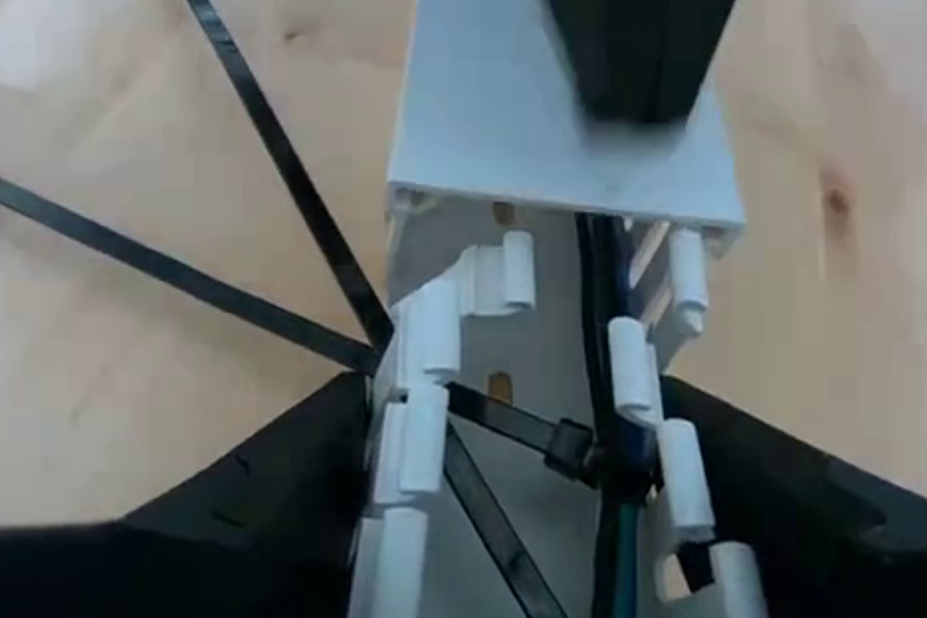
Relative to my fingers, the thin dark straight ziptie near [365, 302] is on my left.
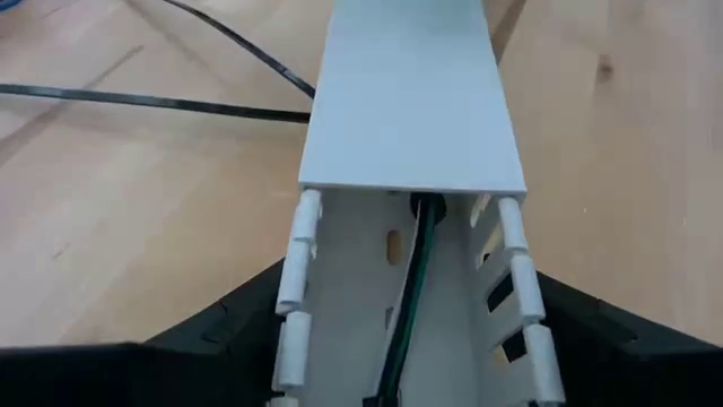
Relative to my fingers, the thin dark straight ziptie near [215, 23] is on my left.
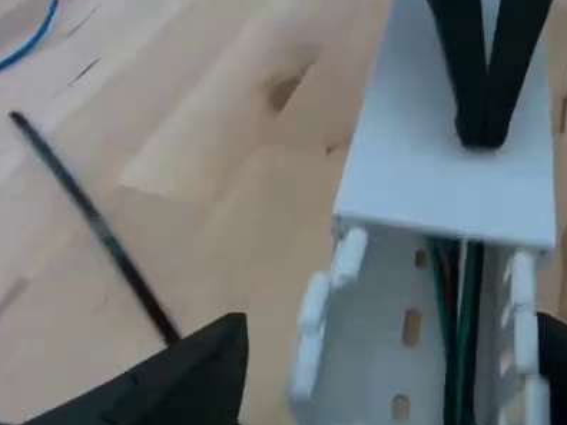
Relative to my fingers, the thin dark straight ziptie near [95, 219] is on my left.
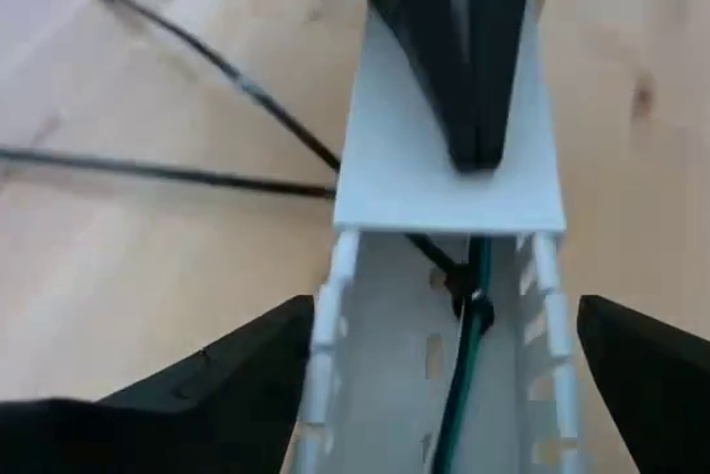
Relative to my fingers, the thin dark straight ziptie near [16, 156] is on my left.
